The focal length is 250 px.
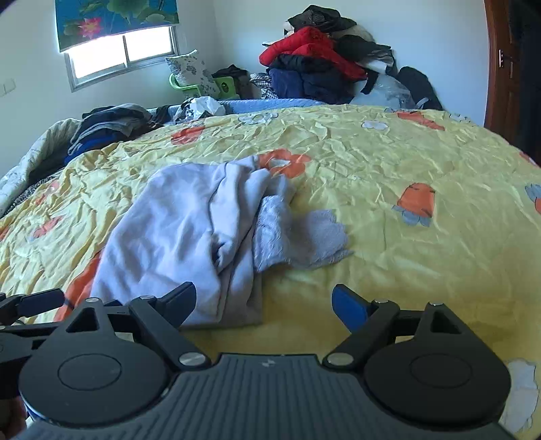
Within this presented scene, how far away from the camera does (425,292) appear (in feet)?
0.53

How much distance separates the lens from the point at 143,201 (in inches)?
10.57

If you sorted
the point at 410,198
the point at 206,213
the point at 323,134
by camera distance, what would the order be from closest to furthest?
the point at 206,213 → the point at 410,198 → the point at 323,134

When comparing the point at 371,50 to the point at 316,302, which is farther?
the point at 371,50

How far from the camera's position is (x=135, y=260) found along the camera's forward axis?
19.9 cm

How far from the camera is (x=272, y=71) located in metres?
1.38

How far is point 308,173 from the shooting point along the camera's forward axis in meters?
0.33

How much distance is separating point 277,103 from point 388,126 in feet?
1.18

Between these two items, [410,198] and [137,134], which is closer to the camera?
[410,198]

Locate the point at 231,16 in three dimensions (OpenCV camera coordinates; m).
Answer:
(-0.363, -2.197, 1.927)

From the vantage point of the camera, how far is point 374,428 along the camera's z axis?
0.03 meters

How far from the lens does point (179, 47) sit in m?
1.91

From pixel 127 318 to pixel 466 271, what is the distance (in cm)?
24.0

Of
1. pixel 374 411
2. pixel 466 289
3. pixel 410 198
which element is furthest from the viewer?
pixel 410 198

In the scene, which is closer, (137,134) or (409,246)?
(409,246)

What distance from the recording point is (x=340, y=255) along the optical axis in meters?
0.20

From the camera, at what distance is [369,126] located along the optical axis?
18.55 inches

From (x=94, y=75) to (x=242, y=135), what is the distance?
1.96 meters

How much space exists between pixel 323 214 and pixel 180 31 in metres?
2.66

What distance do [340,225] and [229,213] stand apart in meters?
0.10

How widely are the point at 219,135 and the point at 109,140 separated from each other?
1.226ft

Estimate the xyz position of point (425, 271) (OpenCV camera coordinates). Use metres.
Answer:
(0.131, 0.037, 0.175)

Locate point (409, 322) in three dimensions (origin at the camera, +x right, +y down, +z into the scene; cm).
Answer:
(5.2, 3.5, 7.7)
